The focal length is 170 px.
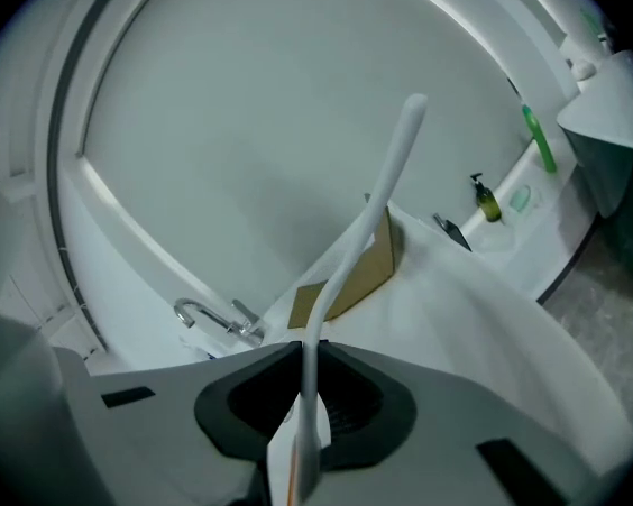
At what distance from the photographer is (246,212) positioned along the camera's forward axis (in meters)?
0.552

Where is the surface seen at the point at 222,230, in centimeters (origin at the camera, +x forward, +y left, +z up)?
(58.8, 35.4, 8.5)

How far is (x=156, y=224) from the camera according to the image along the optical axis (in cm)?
60.2

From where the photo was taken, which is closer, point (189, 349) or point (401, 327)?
point (401, 327)

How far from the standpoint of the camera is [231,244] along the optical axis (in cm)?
61.0

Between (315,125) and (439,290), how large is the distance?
0.504 metres

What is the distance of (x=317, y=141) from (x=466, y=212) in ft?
1.856

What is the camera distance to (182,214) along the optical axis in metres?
0.572

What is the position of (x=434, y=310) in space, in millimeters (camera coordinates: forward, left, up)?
(135, -109, -53)

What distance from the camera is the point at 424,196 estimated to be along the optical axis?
1.582 feet

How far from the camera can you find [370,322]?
0.651ft

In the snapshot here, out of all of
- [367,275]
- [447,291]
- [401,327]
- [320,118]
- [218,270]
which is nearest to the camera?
[447,291]

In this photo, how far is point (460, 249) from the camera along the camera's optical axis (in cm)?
13.8

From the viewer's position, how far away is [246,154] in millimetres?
468

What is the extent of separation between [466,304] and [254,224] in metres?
0.590

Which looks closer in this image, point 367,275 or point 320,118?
point 367,275

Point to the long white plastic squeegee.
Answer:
(393, 163)

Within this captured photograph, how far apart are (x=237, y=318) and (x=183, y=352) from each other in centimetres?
45.2
